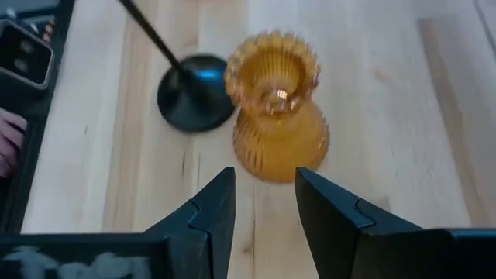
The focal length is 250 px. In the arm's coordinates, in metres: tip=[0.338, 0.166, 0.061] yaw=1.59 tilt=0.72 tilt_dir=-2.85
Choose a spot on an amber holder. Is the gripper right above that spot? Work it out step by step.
Amber holder: at (279, 109)
Spot straight below the gripper: (285, 197)
Error right in the image ≈ 0.006 m (measured in the arm's xy plane; from this camera angle, the point appears left of the landing spot)
Error up in the image ≈ 0.026 m
Image right, in the arm's axes = (cos(yaw), sin(yaw)) = (cos(1.59), sin(1.59)) = (-0.019, 1.000)
Image up, in the arm's axes = (-sin(yaw), cos(yaw)) = (-1.000, -0.019)
Move = error right · image right + error up · image up = 0.006 · (-0.019, 1.000) + 0.026 · (-1.000, -0.019) = (-0.026, 0.006) m
Target = tip + move = (0.338, 0.166) + (-0.026, 0.006) = (0.312, 0.172) m
Length of the move = √((-0.026)² + 0.006²) = 0.027 m
Lined up (within 0.02 m)? 0.027 ≥ 0.02, so no
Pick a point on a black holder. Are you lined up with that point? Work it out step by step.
Black holder: at (194, 101)
Spot straight below the gripper: (285, 197)
Error right in the image ≈ -0.063 m
Error up in the image ≈ 0.069 m
Image right, in the arm's axes = (cos(yaw), sin(yaw)) = (cos(1.59), sin(1.59)) = (-0.019, 1.000)
Image up, in the arm's axes = (-sin(yaw), cos(yaw)) = (-1.000, -0.019)
Move = error right · image right + error up · image up = -0.063 · (-0.019, 1.000) + 0.069 · (-1.000, -0.019) = (-0.068, -0.064) m
Target = tip + move = (0.338, 0.166) + (-0.068, -0.064) = (0.270, 0.102) m
Length of the move = √((-0.068)² + (-0.064)²) = 0.093 m
Lined up (within 0.02 m)? 0.093 ≥ 0.02, so no
